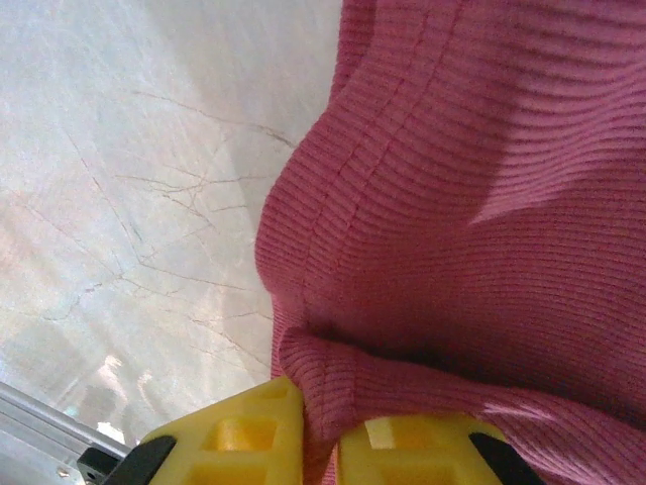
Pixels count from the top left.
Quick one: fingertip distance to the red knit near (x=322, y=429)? 1.0in.
